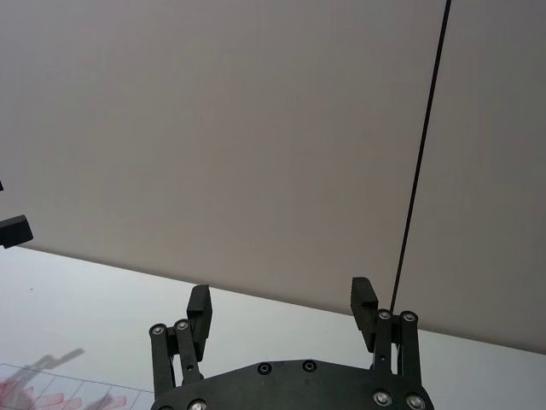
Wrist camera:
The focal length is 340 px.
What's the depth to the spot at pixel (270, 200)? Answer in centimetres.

about 42.6 centimetres

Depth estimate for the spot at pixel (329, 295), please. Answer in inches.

about 17.9 inches

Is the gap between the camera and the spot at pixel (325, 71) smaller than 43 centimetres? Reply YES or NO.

YES

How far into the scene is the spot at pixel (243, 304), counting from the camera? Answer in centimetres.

about 46.4 centimetres

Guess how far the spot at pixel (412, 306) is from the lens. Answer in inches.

about 16.6 inches

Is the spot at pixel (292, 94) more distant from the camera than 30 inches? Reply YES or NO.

NO

